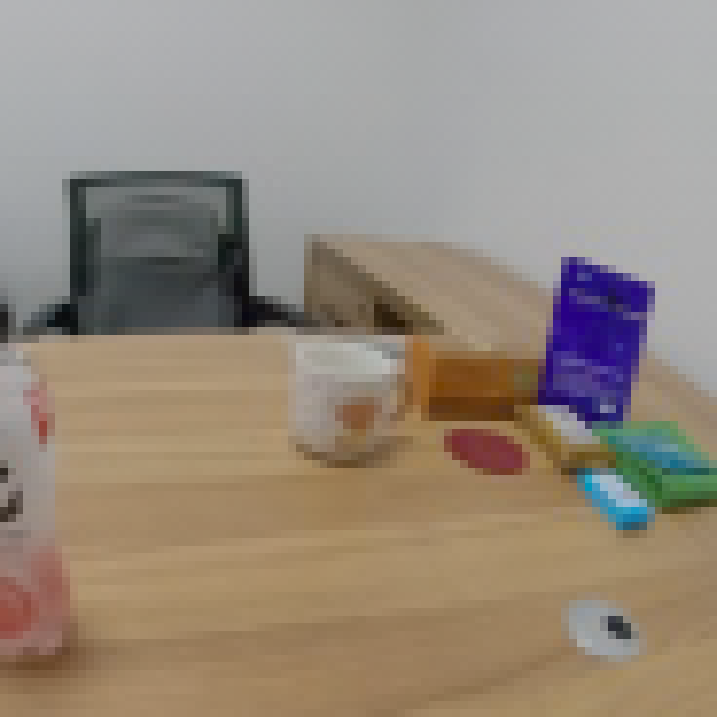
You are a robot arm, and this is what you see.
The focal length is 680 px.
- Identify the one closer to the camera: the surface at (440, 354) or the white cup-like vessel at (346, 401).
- The white cup-like vessel at (346, 401) is closer to the camera.
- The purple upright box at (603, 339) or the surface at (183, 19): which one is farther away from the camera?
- Probably the surface at (183, 19).
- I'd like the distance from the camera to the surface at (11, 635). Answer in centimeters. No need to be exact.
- About 32 cm from the camera.
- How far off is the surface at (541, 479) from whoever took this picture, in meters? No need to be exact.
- I'd estimate 0.67 m.
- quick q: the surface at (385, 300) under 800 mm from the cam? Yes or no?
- No.
